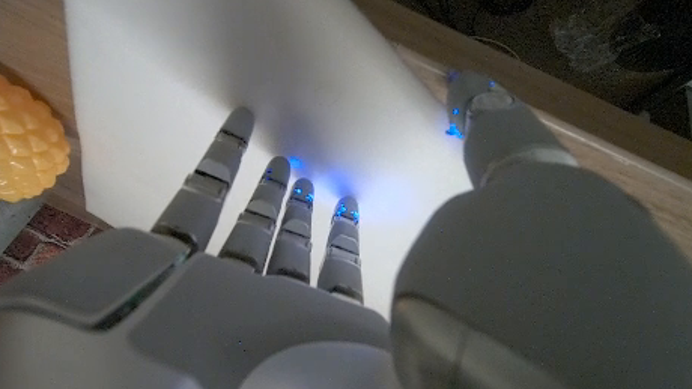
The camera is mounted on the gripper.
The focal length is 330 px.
which one is more distant point (167, 87) or point (554, 116)
Point (167, 87).
which one is more distant point (101, 165) or point (14, 14)
Point (101, 165).
which one is more distant point (45, 199) or point (668, 173)
Point (45, 199).
Give me the range from the camera to point (69, 131). Report lengths in centimetres. Roughly is fine.
31 cm.
